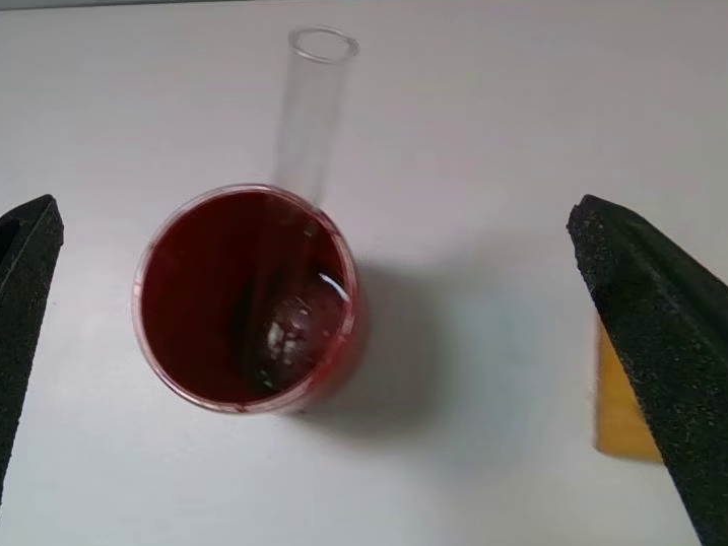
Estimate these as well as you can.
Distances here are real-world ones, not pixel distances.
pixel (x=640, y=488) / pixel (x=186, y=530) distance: 0.197 m
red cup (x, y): (x=244, y=298)
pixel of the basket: not in view
